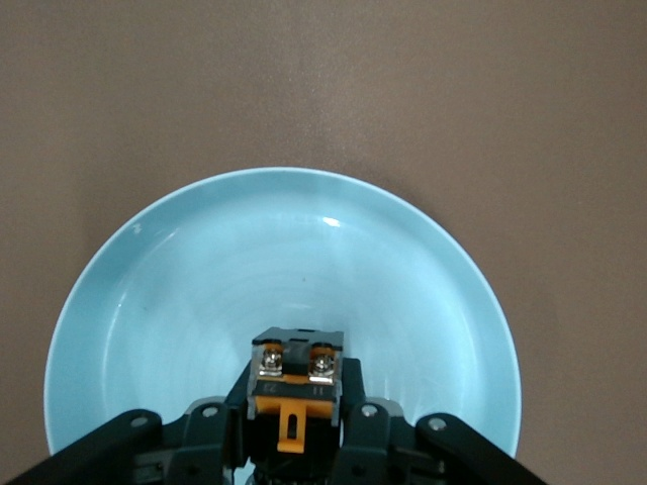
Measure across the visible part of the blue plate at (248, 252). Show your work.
Real size ~ 17.1 cm
Edges: (63, 309), (502, 311)
Apparent size = sqrt((502 - 63)**2 + (311 - 309)**2) = 439 px
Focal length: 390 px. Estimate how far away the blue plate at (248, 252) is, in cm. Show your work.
Depth = focal length * real size / apparent size = 390 * 17.1 / 439 = 15.2 cm
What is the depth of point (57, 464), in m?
0.095
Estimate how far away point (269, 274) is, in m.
0.164
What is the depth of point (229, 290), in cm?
16.4
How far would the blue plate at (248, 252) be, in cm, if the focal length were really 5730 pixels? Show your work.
Depth = focal length * real size / apparent size = 5730 * 17.1 / 439 = 223.2 cm
